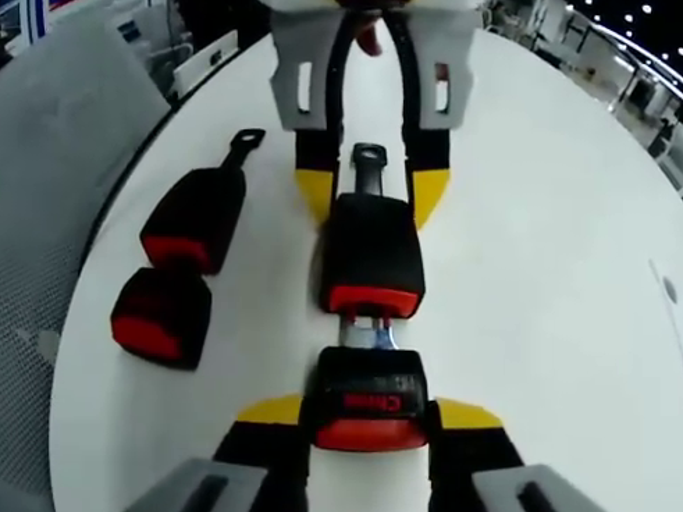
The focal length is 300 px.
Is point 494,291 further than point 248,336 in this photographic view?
Yes

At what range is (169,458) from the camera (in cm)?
10.2

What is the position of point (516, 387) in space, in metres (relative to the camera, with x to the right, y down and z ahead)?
(0.100, 0.075, 0.135)

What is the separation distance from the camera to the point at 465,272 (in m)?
0.178

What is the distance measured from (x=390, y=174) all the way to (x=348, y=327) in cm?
13.6

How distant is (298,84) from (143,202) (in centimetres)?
16.2

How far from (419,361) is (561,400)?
0.110m

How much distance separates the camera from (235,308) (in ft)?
0.502

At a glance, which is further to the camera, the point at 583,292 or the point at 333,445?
the point at 583,292

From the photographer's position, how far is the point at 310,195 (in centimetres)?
15.6

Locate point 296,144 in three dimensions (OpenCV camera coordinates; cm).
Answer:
(-2.2, -5.6, 13.8)

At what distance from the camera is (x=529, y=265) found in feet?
0.613

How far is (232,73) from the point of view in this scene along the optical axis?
0.353 meters

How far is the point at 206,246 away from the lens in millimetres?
142

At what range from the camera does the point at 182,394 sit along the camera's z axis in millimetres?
123

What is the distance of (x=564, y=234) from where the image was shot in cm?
21.2

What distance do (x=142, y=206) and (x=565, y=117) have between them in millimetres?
695

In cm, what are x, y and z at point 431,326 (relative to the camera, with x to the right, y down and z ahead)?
(5.0, 3.9, 15.5)

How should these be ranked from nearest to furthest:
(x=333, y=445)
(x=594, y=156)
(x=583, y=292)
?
(x=333, y=445) → (x=583, y=292) → (x=594, y=156)

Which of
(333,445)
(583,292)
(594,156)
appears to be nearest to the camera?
(333,445)

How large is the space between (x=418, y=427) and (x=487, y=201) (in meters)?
0.190

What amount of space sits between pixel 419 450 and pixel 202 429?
10.7 cm

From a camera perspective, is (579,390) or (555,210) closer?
(579,390)
